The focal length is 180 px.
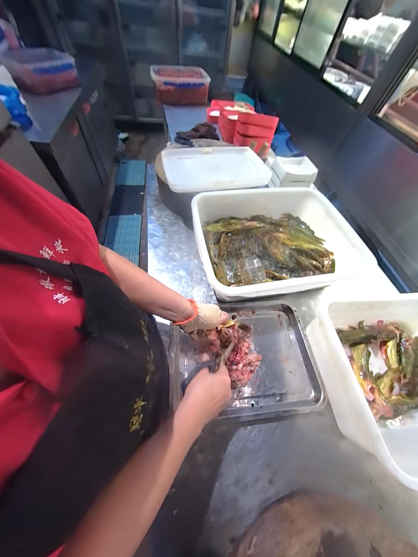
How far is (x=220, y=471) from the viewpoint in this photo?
1.127 feet

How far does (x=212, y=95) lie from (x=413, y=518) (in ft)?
6.154

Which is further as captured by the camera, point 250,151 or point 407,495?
point 250,151

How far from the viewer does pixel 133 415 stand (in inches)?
8.55

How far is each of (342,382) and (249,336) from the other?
20.1 cm

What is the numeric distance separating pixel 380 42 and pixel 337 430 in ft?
7.386

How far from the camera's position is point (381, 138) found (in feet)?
3.647

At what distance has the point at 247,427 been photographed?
1.243ft

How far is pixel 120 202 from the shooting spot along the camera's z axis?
1918mm

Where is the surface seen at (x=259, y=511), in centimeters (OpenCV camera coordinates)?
(8.8, 40.5, 31.3)

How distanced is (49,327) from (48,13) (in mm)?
2562

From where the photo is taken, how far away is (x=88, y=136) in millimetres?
1176

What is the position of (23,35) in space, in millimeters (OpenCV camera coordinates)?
(-1335, -1749, 1296)

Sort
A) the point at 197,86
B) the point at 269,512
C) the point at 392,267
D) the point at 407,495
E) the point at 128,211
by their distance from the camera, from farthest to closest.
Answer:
the point at 128,211, the point at 197,86, the point at 392,267, the point at 407,495, the point at 269,512

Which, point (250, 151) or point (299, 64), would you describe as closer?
point (250, 151)

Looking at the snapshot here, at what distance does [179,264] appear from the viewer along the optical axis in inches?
22.66

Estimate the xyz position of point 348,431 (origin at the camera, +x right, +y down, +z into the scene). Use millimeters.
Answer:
(276, 303, 357)

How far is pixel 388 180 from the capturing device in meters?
1.222

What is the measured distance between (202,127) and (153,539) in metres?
1.385

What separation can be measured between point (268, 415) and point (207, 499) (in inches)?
6.81

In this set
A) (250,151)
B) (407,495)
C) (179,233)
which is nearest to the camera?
(407,495)

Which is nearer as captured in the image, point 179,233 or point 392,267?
point 179,233

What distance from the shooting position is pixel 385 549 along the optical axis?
0.776ft
